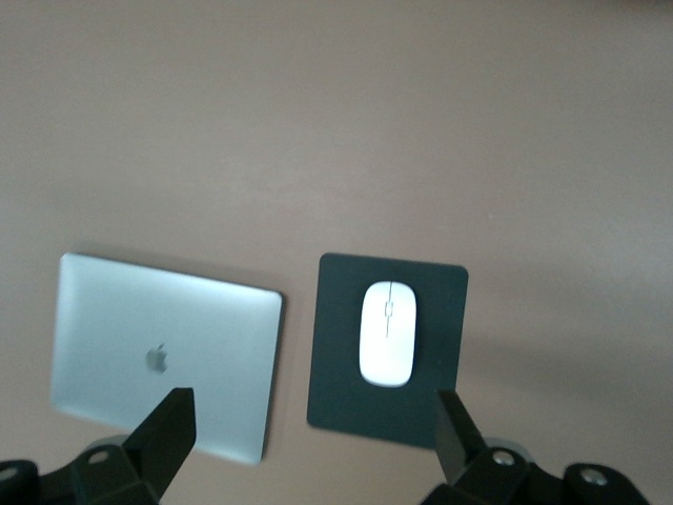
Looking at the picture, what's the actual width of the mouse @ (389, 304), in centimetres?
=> roughly 5.8 cm
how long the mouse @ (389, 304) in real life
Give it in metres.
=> I make the mouse @ (389, 304) about 0.115 m.
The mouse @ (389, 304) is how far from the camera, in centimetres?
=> The mouse @ (389, 304) sits about 43.3 cm away.
